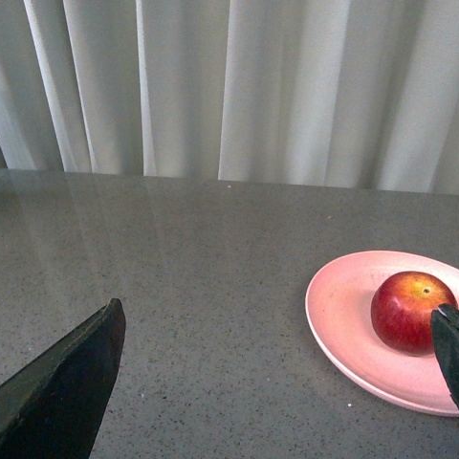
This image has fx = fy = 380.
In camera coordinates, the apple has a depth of 35.5 centimetres.
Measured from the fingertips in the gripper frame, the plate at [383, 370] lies 13.1 centimetres to the right, 22.7 centimetres down and 17.4 centimetres forward.
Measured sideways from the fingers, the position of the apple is 14.6 centimetres to the right.
